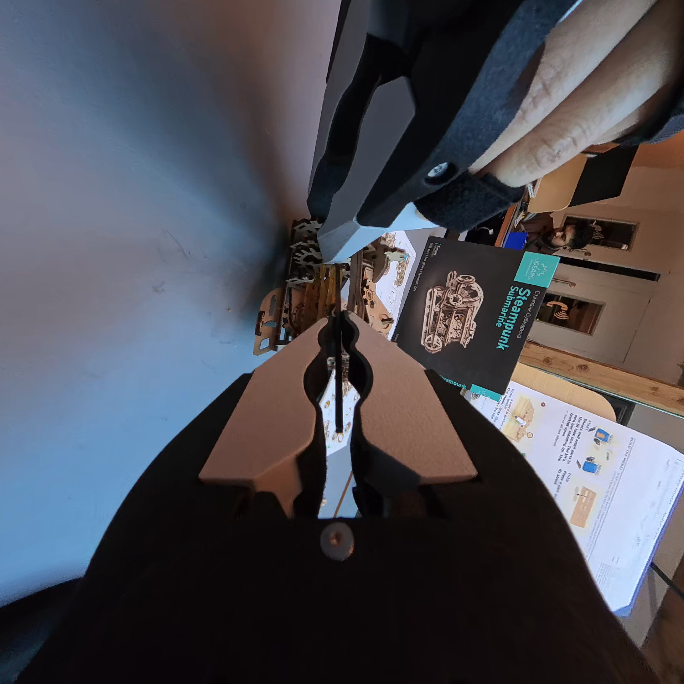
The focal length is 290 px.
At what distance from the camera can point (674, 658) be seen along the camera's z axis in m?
2.727

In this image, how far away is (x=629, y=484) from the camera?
1.458 feet

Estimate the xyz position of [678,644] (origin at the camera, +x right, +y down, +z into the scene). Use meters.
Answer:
(3.205, 2.876, 2.731)

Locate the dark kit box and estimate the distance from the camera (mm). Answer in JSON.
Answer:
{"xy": [470, 314], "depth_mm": 399}

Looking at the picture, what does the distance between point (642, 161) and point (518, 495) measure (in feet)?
20.125

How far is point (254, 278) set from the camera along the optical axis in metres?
0.178

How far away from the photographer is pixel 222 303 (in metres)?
0.164

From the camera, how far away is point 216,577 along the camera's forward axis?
46mm

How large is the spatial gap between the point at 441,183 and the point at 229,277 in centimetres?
12.4

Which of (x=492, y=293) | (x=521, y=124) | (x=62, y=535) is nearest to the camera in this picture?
(x=521, y=124)

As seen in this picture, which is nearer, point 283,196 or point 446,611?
point 446,611

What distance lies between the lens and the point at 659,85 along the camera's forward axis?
6.8cm

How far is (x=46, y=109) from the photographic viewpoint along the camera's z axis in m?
0.088

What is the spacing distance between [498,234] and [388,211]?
1874 mm

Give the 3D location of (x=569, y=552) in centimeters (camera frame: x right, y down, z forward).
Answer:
(4.1, 3.8, 5.2)

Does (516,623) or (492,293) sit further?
(492,293)

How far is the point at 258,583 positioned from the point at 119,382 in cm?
12.6

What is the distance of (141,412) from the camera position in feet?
0.479

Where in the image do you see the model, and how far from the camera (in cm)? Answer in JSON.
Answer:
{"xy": [296, 296], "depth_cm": 17.7}

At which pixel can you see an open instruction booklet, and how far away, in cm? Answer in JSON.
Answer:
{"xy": [592, 481], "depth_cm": 44.4}

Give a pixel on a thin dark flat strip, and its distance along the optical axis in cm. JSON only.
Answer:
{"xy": [338, 388], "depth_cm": 12.4}
